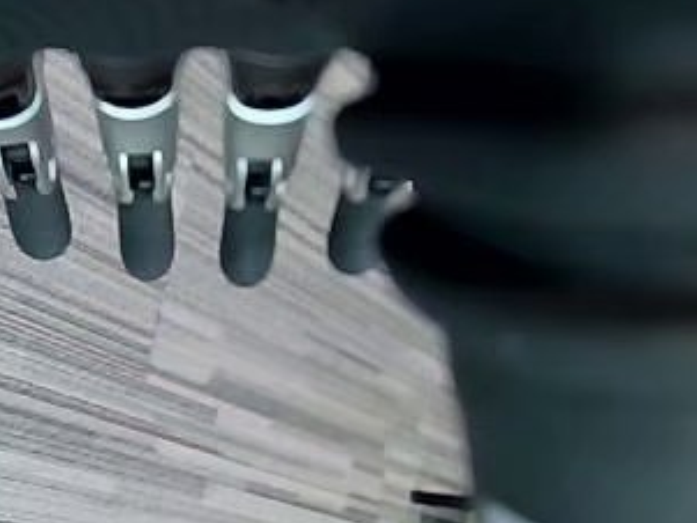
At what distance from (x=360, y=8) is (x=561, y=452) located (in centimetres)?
4.4

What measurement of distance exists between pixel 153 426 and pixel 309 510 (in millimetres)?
296

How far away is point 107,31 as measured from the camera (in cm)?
9.0

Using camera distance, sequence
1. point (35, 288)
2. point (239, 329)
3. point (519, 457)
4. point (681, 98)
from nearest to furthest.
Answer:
point (681, 98), point (519, 457), point (35, 288), point (239, 329)

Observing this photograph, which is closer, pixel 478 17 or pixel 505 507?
pixel 478 17

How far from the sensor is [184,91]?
823 mm

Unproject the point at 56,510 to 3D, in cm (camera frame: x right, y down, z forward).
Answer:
(-28.4, 24.2, 65.6)

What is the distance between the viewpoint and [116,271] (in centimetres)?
73.5

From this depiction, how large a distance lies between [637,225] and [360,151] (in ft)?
0.085

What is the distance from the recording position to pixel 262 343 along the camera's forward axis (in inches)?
35.37

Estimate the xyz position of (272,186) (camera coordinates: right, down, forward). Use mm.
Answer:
(-17, -16, 166)

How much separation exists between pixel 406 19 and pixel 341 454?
0.993m

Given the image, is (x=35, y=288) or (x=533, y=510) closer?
(x=533, y=510)

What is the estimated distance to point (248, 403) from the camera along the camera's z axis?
87.3cm

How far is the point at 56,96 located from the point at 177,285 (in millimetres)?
226

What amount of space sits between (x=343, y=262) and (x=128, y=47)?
87 mm

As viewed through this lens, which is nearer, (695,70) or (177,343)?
(695,70)

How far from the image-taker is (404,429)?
113.9cm

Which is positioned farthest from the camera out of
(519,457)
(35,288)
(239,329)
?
(239,329)

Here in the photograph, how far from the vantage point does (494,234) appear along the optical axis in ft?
0.199

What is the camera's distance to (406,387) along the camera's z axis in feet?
3.770

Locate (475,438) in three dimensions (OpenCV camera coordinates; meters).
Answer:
(0.013, 0.019, 0.077)

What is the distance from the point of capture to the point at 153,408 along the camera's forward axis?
0.759m
